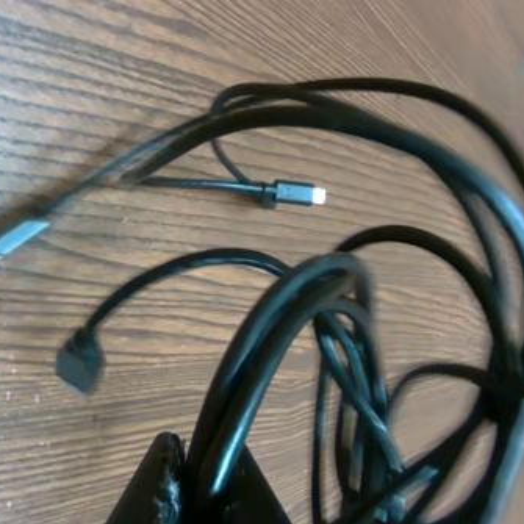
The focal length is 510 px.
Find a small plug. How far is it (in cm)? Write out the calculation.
Pixel: (78, 354)
Edge pixels: (69, 385), (93, 332)
Span in pixels = sqrt((93 - 69)^2 + (385 - 332)^2) = 58 px
True span: about 2.5 cm
Distance from the camera = focal length * true span / span in pixels = 510 * 2.5 / 58 = 22.0 cm
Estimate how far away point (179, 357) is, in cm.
26.7
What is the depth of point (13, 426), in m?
0.203
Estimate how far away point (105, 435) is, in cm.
23.6
